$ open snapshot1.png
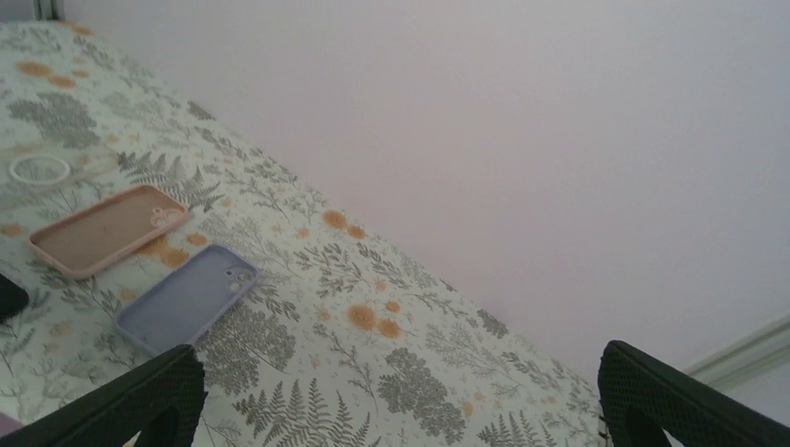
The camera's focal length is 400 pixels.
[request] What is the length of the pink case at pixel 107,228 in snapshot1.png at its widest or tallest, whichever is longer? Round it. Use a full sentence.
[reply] A ruler laid along the pink case at pixel 107,228 in snapshot1.png would read about 15 cm.
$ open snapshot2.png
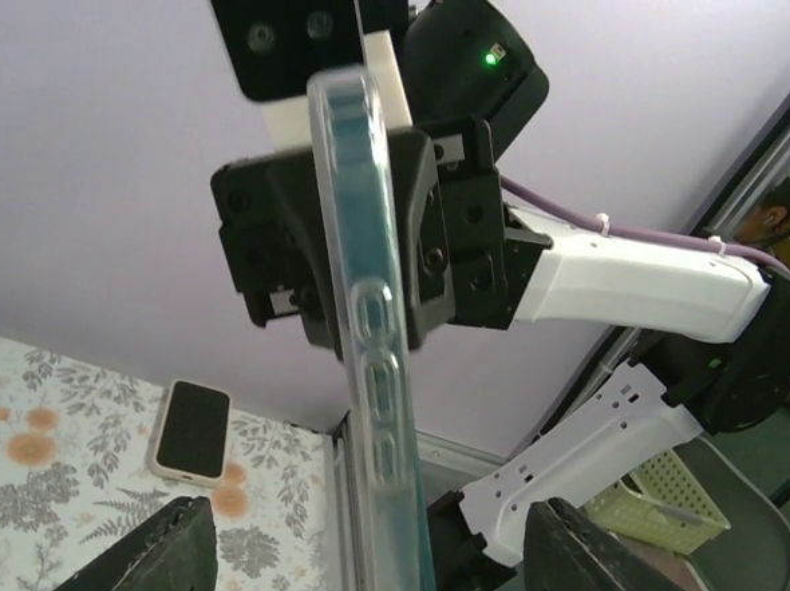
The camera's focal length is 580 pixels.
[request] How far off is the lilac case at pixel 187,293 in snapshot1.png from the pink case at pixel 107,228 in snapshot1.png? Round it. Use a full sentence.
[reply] Measured in 3D, the distance from the pink case at pixel 107,228 in snapshot1.png to the lilac case at pixel 187,293 in snapshot1.png is 12 cm.
